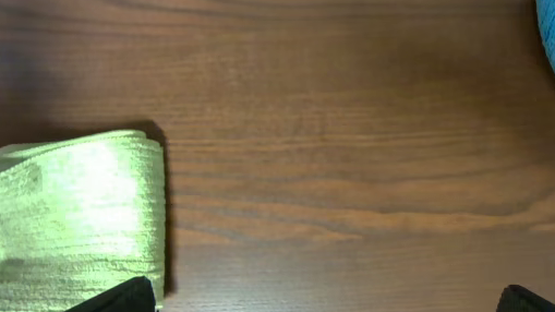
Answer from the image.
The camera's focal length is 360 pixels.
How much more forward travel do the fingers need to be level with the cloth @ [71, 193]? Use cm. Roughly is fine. Roughly 18 centimeters
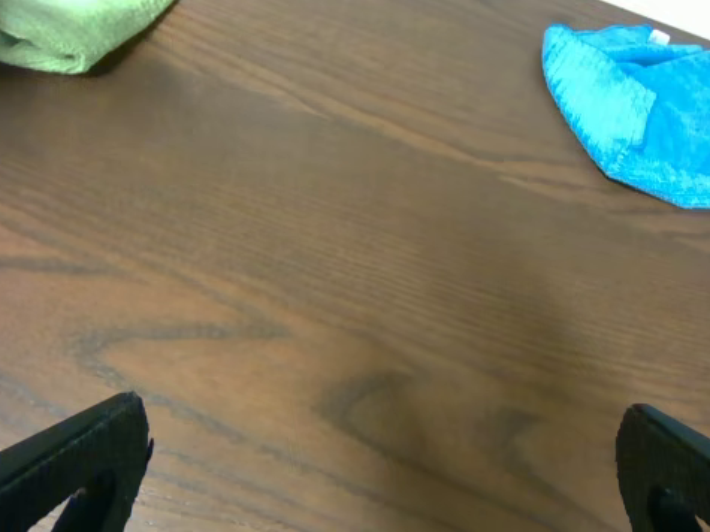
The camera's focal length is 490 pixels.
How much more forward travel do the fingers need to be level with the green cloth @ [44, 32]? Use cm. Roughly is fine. Roughly 28 centimeters
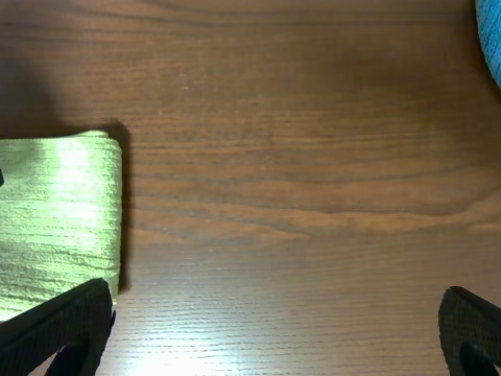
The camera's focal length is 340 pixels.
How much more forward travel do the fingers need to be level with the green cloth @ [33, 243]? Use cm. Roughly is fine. Roughly 16 centimeters
